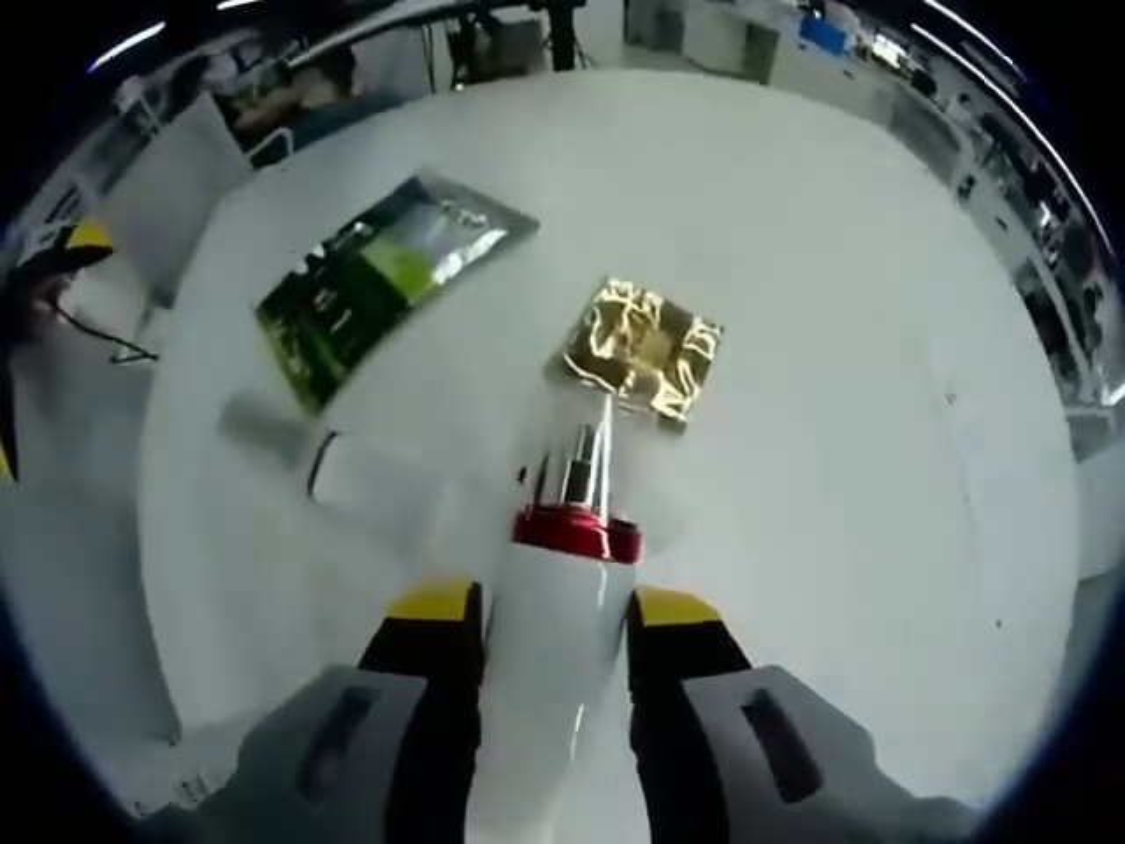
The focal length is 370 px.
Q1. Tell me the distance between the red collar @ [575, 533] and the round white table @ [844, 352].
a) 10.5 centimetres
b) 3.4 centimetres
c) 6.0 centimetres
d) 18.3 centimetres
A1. d

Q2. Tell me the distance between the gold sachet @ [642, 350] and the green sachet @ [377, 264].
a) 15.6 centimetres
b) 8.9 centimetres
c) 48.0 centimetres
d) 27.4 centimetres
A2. a

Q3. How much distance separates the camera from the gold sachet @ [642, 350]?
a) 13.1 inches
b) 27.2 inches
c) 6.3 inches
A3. c

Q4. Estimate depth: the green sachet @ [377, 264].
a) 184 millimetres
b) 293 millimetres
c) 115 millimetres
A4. a

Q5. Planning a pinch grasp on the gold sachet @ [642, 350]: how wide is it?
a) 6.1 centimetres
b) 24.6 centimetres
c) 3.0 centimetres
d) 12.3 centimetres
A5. a

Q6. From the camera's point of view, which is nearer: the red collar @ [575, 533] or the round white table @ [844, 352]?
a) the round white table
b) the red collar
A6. b

